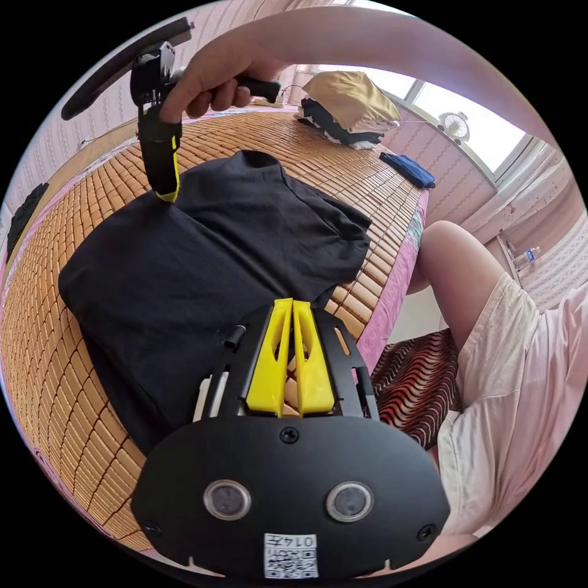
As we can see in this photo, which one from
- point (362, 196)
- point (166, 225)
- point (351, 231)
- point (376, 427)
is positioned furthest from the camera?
point (362, 196)

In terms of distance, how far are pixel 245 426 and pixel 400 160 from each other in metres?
1.05

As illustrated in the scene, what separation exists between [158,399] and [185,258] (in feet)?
0.55

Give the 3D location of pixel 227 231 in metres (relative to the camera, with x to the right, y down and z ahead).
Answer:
(-0.093, -0.093, 0.214)

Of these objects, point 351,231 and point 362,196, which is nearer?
point 351,231

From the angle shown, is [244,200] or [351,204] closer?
[244,200]

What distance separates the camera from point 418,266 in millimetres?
470

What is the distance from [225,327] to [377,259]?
276mm

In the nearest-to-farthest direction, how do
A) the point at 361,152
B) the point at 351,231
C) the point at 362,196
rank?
the point at 351,231
the point at 362,196
the point at 361,152

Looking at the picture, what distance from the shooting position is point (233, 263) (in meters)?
0.21

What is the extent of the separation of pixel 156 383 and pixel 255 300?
148mm

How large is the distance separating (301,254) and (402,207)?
0.44 metres

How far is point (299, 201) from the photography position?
10.46 inches

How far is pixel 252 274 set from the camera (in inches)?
8.28

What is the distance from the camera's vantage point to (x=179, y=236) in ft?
0.61

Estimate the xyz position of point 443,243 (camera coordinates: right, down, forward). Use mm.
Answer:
(418, -160, 370)

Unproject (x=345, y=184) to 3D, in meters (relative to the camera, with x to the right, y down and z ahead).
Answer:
(0.130, -0.304, 0.385)

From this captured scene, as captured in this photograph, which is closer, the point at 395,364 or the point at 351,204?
the point at 351,204

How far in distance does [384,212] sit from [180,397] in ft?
1.74

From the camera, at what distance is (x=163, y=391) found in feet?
0.44

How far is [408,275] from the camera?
345 millimetres

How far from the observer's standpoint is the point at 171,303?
0.545 feet

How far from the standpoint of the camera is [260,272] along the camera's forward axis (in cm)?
20.9
